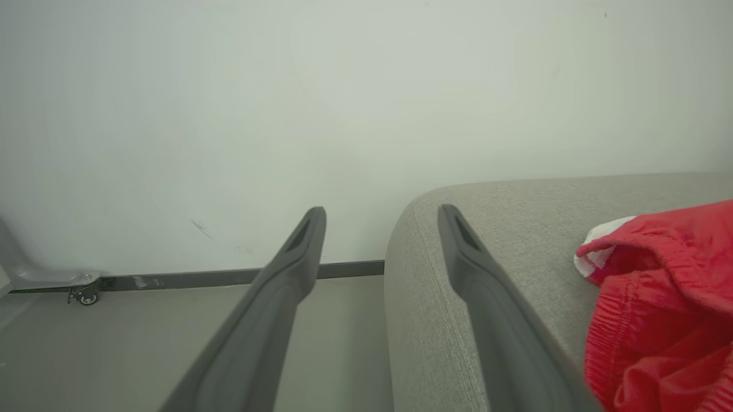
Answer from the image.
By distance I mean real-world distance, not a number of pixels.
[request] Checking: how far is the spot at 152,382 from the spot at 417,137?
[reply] 757 millimetres
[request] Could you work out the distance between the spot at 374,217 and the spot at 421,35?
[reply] 399 millimetres
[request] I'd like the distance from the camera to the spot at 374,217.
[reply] 726 millimetres
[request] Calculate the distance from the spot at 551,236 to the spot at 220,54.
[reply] 626 millimetres
